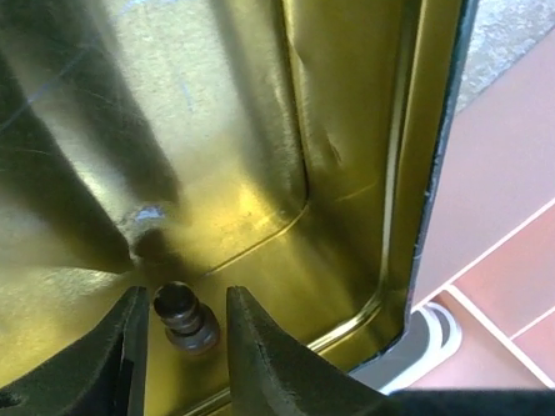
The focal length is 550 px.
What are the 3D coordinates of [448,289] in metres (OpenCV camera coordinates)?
(0.056, 0.028, 0.192)

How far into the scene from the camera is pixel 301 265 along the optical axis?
6.83 inches

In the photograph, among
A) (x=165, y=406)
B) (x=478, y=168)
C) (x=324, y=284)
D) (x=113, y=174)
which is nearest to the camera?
(x=113, y=174)

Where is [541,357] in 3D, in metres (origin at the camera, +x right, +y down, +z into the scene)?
(0.096, 0.056, 0.214)

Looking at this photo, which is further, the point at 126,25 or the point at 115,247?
the point at 115,247

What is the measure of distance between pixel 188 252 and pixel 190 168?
0.119 feet

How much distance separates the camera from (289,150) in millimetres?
152

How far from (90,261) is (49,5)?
74 mm

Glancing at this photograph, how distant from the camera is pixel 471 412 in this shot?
0.115ft

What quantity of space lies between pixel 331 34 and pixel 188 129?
0.040 meters

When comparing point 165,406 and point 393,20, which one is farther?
point 165,406

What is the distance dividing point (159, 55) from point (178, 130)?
0.070 feet

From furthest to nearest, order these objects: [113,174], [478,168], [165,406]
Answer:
[478,168] > [165,406] > [113,174]

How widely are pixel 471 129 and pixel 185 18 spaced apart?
12.1cm

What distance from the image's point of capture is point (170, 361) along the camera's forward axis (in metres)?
0.152

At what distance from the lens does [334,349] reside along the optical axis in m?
0.158

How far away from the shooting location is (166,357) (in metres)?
0.152

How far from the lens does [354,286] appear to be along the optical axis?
0.161 meters

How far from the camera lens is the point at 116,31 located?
9.9 cm

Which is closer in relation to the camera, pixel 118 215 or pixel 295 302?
pixel 118 215

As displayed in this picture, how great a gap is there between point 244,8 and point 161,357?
0.315ft

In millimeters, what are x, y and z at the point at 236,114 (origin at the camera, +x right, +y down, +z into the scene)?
(-10, -22, 131)

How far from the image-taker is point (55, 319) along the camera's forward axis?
0.152 metres
